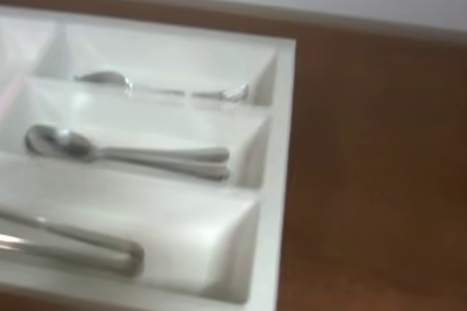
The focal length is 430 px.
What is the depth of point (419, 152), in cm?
44.2
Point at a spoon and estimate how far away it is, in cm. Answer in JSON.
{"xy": [51, 142], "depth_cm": 40.2}
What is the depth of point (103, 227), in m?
0.37
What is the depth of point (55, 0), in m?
0.62
